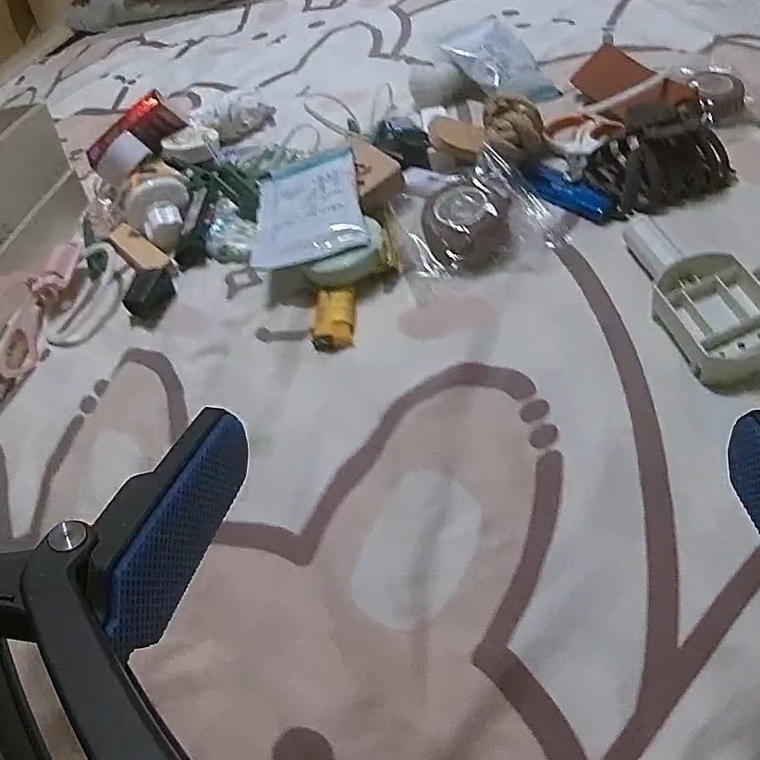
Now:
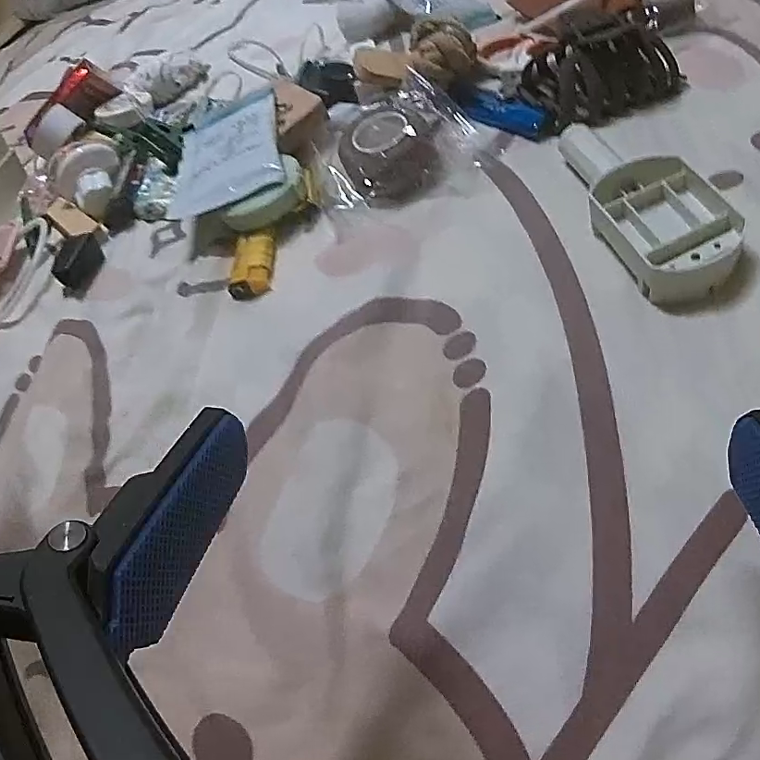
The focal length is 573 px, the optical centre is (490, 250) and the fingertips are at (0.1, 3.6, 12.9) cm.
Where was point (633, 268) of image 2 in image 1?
[687, 352]
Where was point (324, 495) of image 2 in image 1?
[413, 537]
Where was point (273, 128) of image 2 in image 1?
[354, 188]
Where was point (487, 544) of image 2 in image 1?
[559, 583]
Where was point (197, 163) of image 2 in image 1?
[278, 214]
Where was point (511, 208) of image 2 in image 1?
[579, 288]
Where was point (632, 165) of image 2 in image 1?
[691, 260]
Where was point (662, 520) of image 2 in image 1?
[706, 566]
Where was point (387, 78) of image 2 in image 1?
[461, 149]
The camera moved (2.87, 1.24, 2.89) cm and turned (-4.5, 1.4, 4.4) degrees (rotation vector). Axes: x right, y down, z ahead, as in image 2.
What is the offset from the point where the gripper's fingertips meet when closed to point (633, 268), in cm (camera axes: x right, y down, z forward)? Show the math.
Match in image 1: (687, 352)
Lens distortion: too large to triangulate
Depth by eye: about 21.4 cm
Right of the camera = (x - centre x) * depth / focal length = (633 - 490) * 21.4 / 573 = 5.3 cm
Down from the camera = (y - centre y) * depth / focal length = (268 - 250) * 21.4 / 573 = 0.7 cm
Offset = (right, down, depth) - fingertips = (5.3, 0.7, 21.4) - (0.1, 3.6, 12.9) = (5.2, -2.9, 8.5) cm
Between the fingers? no
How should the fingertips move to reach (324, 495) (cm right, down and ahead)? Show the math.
Match in image 1: (413, 537)
Lens distortion: too large to triangulate
Depth by eye: about 17.4 cm
Right of the camera: about -5.6 cm
Down from the camera: about 8.2 cm
Offset = (right, down, depth) - fingertips = (-5.6, 8.2, 17.4) - (0.1, 3.6, 12.9) = (-5.7, 4.6, 4.5) cm
Between the fingers? no
